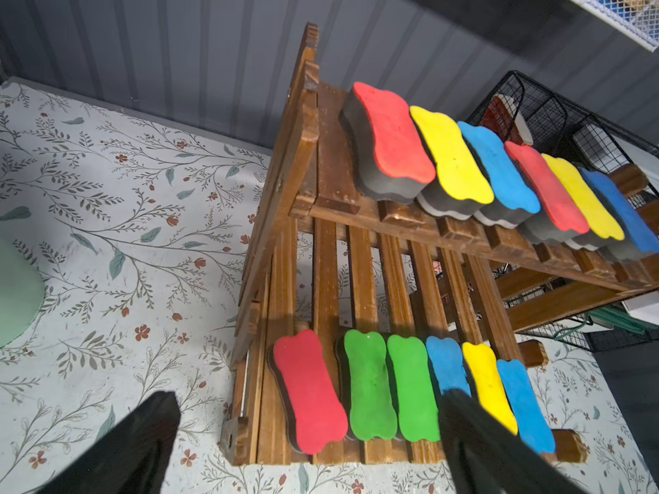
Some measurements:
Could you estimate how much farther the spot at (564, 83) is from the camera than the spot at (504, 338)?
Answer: Something like 7.4 inches.
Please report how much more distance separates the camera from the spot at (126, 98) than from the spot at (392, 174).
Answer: Around 12.4 inches, I think.
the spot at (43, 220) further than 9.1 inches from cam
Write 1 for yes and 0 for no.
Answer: 1
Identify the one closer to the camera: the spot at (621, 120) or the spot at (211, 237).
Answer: It looks like the spot at (211, 237) is nearer.
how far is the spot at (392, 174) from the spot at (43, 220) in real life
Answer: Best guess: 16.6 inches.
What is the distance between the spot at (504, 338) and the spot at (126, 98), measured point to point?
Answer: Approximately 25.5 inches.
